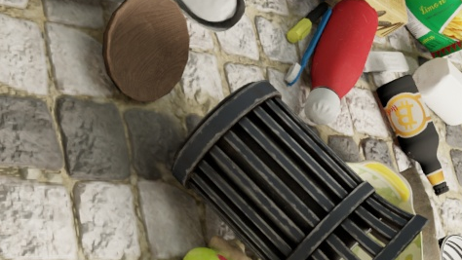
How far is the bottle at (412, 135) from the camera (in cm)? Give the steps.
Opposite edges: (391, 80), (442, 193)
True size ≈ 18.5 cm
Apparent size = √((442 - 391)² + (193 - 80)²) = 124 px
Focal length ≈ 890 px
Distance = focal length × true size / apparent size = 890 × 18.5 / 124 = 132.8 cm
